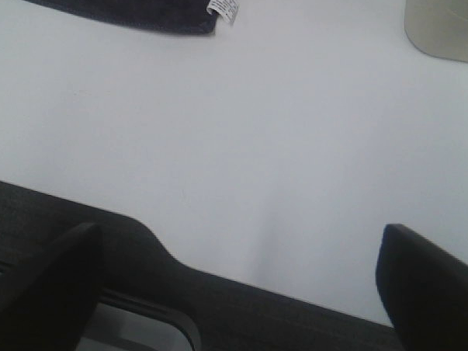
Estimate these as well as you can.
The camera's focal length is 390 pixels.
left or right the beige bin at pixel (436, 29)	right
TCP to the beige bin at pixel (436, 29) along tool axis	21.4 centimetres
